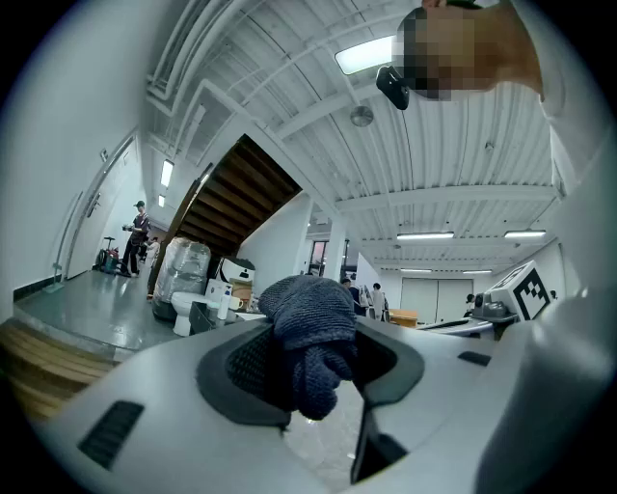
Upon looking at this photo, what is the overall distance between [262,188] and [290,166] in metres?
0.67

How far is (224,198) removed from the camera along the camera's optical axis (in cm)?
218.5

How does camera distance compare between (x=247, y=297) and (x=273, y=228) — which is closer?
(x=247, y=297)

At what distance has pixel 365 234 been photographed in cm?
386.0

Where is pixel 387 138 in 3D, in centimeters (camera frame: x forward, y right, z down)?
(135.3, 92.1, -127.3)

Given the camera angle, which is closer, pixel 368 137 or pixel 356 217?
pixel 368 137

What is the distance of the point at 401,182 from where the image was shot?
191.8 cm

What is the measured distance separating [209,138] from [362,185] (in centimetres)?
249.7

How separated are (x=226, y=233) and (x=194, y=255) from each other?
1.22m

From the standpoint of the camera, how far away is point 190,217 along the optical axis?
7.125 feet

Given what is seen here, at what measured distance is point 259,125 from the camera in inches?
50.48

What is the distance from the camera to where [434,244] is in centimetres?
308.5

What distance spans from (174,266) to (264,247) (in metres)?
1.45

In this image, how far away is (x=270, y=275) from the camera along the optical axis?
2.23m

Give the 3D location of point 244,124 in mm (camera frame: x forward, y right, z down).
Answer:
(1277, -722, -1374)

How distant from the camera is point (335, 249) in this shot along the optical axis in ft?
9.06

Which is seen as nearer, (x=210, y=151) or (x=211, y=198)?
(x=210, y=151)
